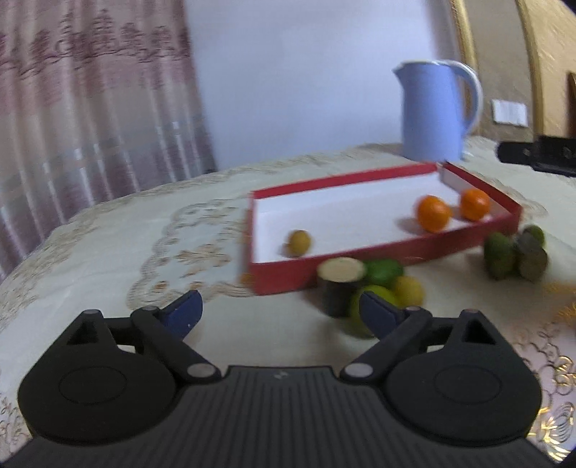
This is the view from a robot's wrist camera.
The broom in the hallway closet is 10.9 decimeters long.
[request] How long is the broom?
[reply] The broom is 10.9 decimeters long.
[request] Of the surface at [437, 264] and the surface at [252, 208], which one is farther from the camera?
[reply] The surface at [252, 208] is farther.
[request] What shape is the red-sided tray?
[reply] The red-sided tray is rectangular.
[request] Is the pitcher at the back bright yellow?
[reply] No, it's blue.
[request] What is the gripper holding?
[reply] Nothing clearly; its jaws look open.
